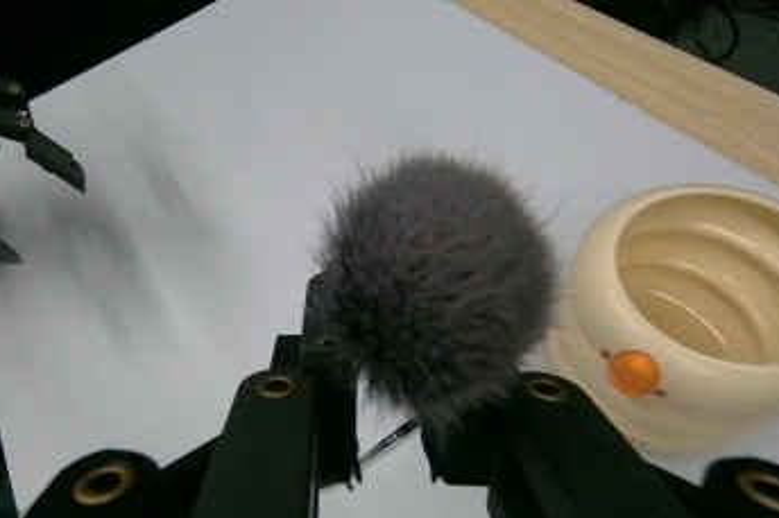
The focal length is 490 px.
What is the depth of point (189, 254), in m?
0.371
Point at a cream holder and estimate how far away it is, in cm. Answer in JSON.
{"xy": [705, 252], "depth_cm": 23.8}
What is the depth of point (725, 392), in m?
0.173
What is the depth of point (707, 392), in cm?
17.5
